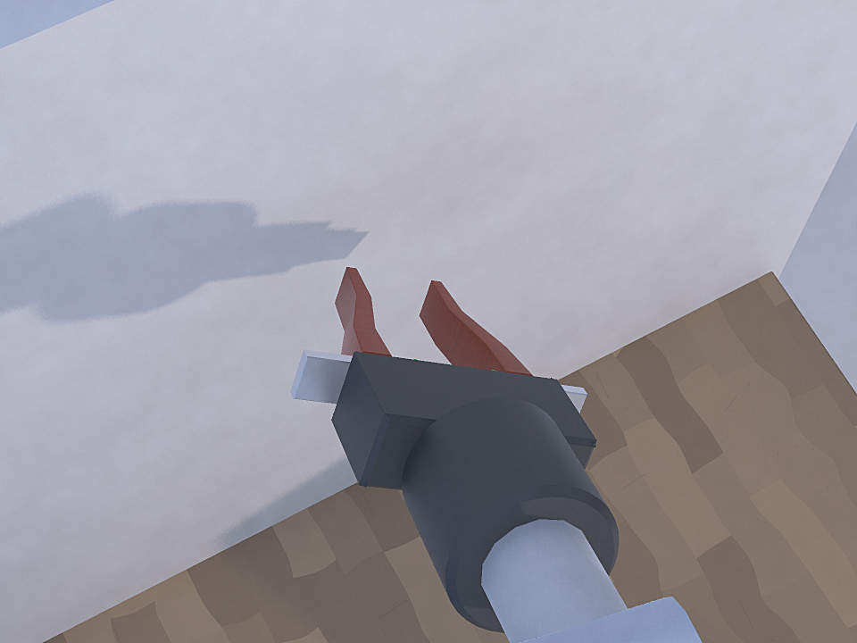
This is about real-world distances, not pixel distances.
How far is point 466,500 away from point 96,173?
179 mm

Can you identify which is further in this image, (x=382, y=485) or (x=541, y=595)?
(x=382, y=485)

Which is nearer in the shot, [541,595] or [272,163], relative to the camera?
[541,595]

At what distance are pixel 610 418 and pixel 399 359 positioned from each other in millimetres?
474

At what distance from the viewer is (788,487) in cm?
111.1

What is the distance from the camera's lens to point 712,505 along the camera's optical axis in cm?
110.4

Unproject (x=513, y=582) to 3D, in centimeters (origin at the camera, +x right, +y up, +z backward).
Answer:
(2.8, -8.6, -57.4)

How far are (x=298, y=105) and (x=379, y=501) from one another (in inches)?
18.89

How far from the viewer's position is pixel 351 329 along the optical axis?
2.301ft

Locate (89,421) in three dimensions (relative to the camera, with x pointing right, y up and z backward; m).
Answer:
(-0.158, -0.047, -0.812)

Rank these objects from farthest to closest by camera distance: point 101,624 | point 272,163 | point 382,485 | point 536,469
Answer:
point 101,624, point 272,163, point 382,485, point 536,469

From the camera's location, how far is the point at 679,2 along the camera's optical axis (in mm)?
752

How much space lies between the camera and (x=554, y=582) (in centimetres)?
56.4

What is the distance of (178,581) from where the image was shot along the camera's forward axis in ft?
3.52

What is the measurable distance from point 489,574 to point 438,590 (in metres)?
0.50

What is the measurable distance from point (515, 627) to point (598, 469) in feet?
1.81

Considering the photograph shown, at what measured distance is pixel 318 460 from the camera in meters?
1.03

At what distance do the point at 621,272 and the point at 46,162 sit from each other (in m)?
0.48

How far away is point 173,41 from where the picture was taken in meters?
0.58

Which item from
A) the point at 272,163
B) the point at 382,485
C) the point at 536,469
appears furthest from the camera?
the point at 272,163

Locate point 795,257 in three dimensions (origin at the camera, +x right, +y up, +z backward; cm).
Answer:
(40.5, 7.0, -191.3)

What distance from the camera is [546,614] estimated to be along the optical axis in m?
0.56
